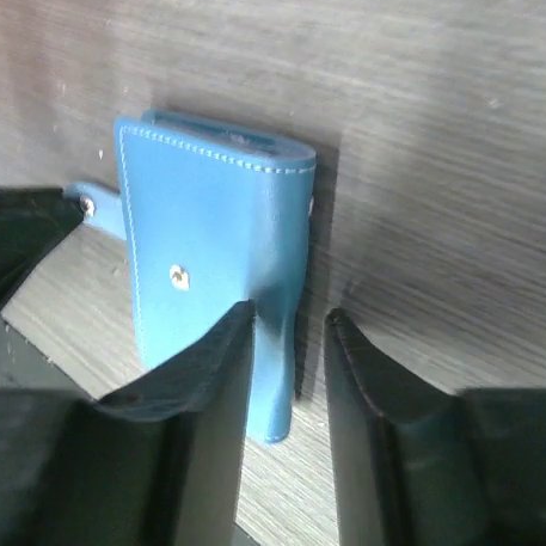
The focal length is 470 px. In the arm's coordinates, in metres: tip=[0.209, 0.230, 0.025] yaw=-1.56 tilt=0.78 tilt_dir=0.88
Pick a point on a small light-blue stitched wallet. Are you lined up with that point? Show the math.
Small light-blue stitched wallet: pixel (218, 192)
Where the gripper would land if lowered vertically: (286, 315)
Offset right in the image ~ -0.020 m
Offset up in the image ~ 0.038 m
Image right, in the arm's axes = (cos(yaw), sin(yaw)) = (cos(-1.56), sin(-1.56)) = (0.011, -1.000)
Image up, in the arm's axes = (-sin(yaw), cos(yaw)) = (1.000, 0.011)
Move = offset right * image right + offset up * image up = -0.020 * (0.011, -1.000) + 0.038 * (1.000, 0.011) = (0.038, 0.020) m
Target = tip + move = (0.209, 0.230) + (0.038, 0.020) = (0.247, 0.250) m
Distance to move = sqrt(0.038**2 + 0.020**2) = 0.043 m
Lined up (within 0.02 m)? 0.043 >= 0.02, so no
